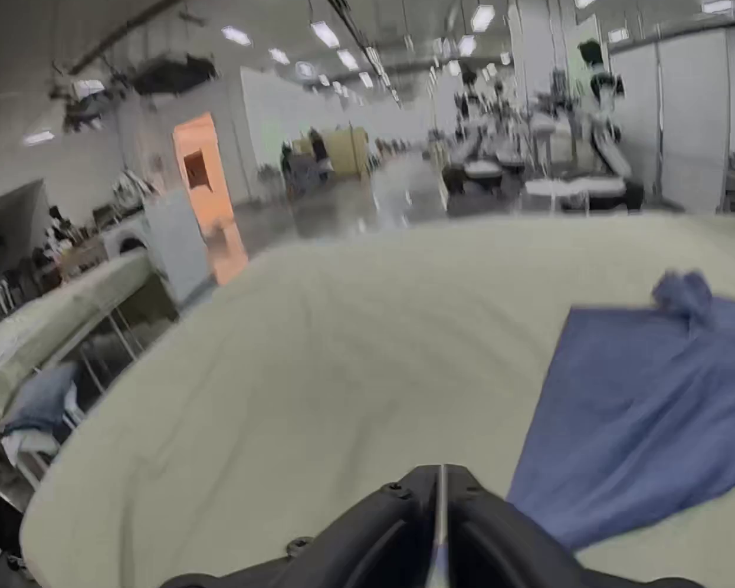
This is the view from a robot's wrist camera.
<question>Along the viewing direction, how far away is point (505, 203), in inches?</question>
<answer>The distance between the lens and point (505, 203) is 125.3 inches.</answer>
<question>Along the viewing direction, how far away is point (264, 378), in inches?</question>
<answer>The distance between the lens and point (264, 378) is 18.1 inches.</answer>
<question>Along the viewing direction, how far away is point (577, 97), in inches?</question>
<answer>The distance between the lens and point (577, 97) is 72.1 inches.</answer>
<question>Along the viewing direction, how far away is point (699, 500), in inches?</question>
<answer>The distance between the lens and point (699, 500) is 5.4 inches.</answer>
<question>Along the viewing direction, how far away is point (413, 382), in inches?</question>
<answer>The distance between the lens and point (413, 382) is 14.9 inches.</answer>
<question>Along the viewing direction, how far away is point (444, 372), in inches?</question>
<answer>The distance between the lens and point (444, 372) is 15.0 inches.</answer>
